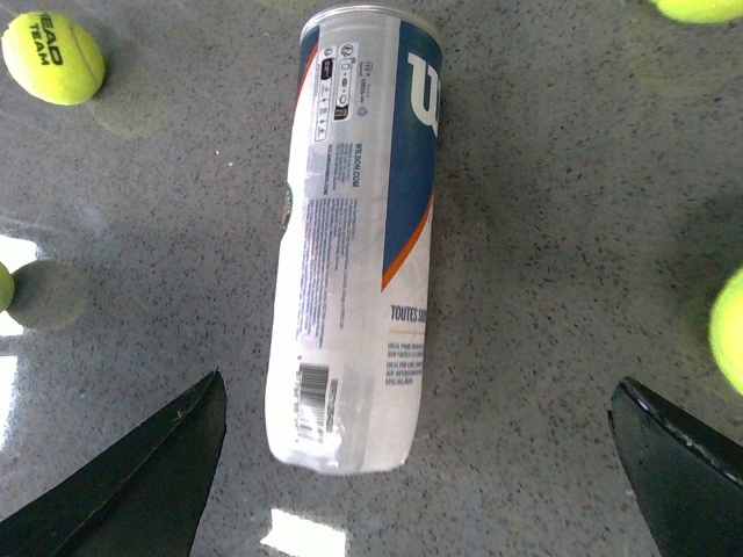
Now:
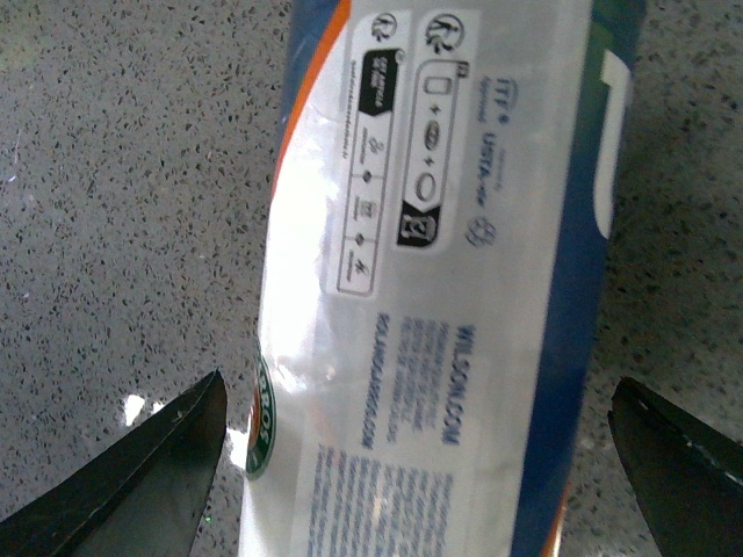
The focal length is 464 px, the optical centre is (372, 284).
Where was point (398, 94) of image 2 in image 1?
[333, 71]
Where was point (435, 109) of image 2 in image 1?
[345, 74]
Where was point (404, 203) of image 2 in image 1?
[336, 106]
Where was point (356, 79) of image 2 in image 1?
[320, 69]
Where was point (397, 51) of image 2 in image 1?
[332, 58]
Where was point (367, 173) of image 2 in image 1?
[323, 99]
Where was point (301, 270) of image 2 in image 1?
[302, 140]
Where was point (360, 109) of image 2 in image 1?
[321, 79]
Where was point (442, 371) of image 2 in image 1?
[351, 160]
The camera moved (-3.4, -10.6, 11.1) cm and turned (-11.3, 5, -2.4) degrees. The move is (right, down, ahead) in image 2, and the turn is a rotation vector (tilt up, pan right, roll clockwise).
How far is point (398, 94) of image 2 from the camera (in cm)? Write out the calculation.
In image 1: (333, 71)
Lens distortion: small
With the camera's turn undone = (333, 71) rotated by (11.3, -5, 2.4) degrees = (297, -59)
Parallax in y = -59 - 94 = -153 px
Pixels from centre = -59 - 284 = -343 px
Depth = (focal length × move down - pixels from centre × move ahead) / parallax = (464 × (-10.6) - (-343) × 11.1) / (-153) = (-4918.4 - (-3807.3)) / (-153) = -1111.1 / (-153) = 7.3 cm
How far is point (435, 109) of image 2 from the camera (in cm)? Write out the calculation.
In image 1: (345, 74)
Lens distortion: small
With the camera's turn undone = (345, 74) rotated by (11.3, -5, 2.4) degrees = (310, -53)
Parallax in y = -53 - 109 = -162 px
Pixels from centre = -53 - 284 = -337 px
Depth = (focal length × move down - pixels from centre × move ahead) / parallax = (464 × (-10.6) - (-337) × 11.1) / (-162) = (-4918.4 - (-3740.7)) / (-162) = -1177.7 / (-162) = 7.3 cm
